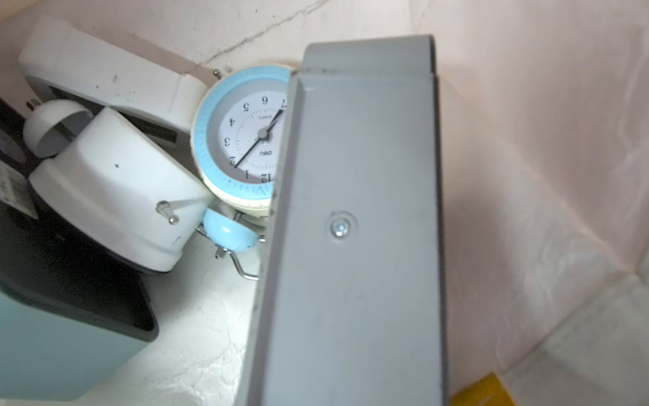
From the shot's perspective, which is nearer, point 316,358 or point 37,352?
point 316,358

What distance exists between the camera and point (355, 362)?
0.07m

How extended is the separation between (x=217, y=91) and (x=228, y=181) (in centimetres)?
5.1

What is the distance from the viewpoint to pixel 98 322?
0.14m

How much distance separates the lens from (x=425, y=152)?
8.3cm

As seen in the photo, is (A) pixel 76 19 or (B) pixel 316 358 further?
(A) pixel 76 19

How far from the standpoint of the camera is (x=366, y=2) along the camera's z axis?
21.6cm

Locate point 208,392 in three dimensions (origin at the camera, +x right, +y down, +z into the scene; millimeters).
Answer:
(-62, 95, 179)

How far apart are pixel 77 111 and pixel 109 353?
0.11m

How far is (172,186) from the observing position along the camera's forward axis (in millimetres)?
172

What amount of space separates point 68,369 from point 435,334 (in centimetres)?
16.3

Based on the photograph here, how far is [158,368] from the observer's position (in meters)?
0.19

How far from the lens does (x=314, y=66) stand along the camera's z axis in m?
0.10

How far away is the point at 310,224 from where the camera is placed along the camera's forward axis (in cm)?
8.1

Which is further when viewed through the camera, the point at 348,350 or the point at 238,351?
the point at 238,351

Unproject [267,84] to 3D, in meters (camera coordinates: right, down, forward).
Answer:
(-0.032, -0.064, 0.195)

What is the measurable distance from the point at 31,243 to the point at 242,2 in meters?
0.17

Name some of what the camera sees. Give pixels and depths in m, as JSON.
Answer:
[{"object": "alarm clock", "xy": [245, 139], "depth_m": 0.193}, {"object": "flat grey slab", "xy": [356, 247], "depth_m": 0.077}]
